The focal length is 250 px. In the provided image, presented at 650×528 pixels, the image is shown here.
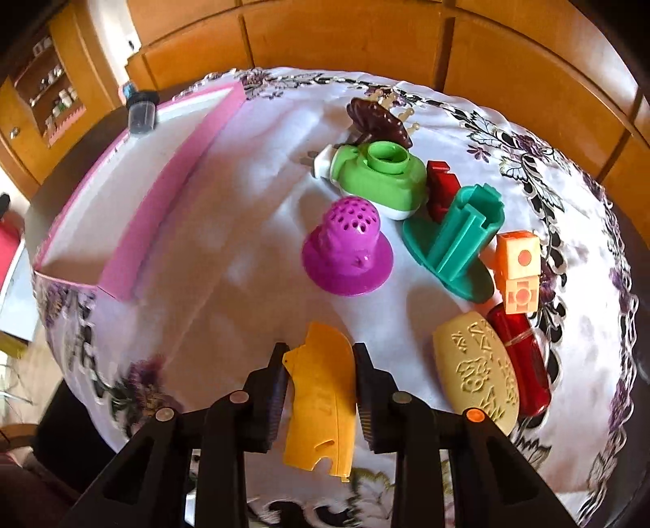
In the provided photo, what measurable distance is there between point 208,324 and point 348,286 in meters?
0.086

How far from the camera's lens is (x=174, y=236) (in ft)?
0.541

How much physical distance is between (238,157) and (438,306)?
0.205m

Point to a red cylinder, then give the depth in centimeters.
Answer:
(520, 357), 10.1 centimeters

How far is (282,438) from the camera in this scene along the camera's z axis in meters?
0.108

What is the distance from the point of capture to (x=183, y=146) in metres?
0.171

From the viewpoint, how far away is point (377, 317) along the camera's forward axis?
137 mm

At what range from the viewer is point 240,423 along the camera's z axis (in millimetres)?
70

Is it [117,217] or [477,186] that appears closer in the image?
[477,186]

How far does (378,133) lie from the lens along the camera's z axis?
6.59 inches

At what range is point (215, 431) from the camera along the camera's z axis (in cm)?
6.1

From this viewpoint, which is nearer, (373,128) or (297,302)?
(297,302)

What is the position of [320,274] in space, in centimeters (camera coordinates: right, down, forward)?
(0.1, -0.6, 14.8)

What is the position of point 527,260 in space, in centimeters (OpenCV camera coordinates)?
(10.1, -1.1, 9.0)

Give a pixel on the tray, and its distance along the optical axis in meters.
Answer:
(171, 178), 0.168 meters

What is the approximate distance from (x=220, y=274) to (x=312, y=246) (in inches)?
2.39

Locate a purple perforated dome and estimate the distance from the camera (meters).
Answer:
(347, 248), 0.124 meters

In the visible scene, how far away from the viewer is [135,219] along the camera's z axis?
5.39 inches

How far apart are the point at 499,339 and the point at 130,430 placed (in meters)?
0.227
